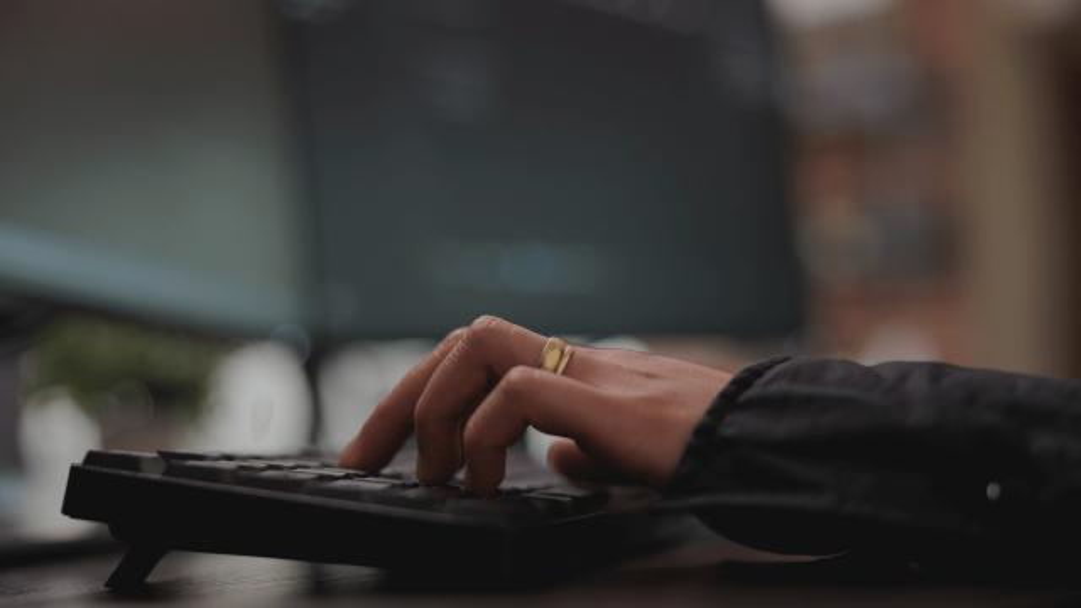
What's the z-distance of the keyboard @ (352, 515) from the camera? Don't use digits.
Fifty-four centimetres
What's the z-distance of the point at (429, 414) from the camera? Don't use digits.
Fifty-nine centimetres
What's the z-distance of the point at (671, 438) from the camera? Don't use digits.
Fifty-seven centimetres
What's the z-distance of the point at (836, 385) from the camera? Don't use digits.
Fifty-six centimetres
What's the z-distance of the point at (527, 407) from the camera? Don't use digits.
Fifty-seven centimetres
